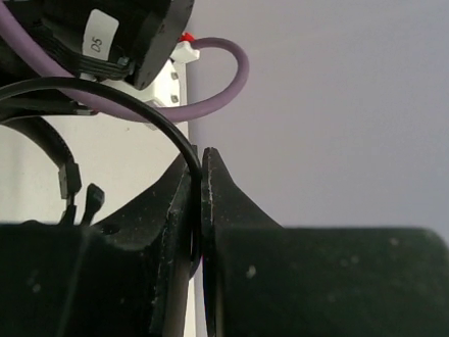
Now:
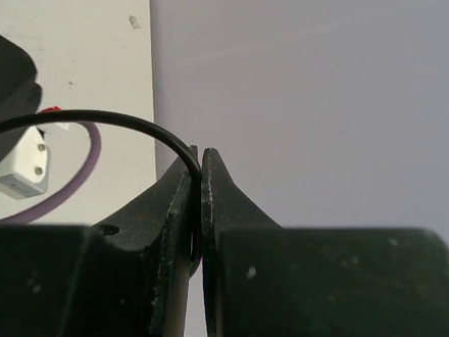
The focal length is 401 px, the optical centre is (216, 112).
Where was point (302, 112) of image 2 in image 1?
[335, 106]
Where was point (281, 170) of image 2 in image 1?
[314, 162]
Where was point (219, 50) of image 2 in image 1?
[252, 48]
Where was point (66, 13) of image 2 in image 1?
hidden
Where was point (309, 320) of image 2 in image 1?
on the gripper
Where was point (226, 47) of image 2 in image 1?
[258, 45]
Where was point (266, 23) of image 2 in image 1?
[298, 21]
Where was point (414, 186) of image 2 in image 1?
out of view
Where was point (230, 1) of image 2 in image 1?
[262, 1]
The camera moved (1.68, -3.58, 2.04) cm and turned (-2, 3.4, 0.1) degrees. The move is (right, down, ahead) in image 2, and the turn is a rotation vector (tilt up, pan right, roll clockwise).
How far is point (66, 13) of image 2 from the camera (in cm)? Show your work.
In image 1: hidden, so can't triangulate
Depth ≈ 65.5 cm
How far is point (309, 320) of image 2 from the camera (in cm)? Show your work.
In image 1: it moves with the camera, so can't triangulate
Depth ≈ 3.1 cm
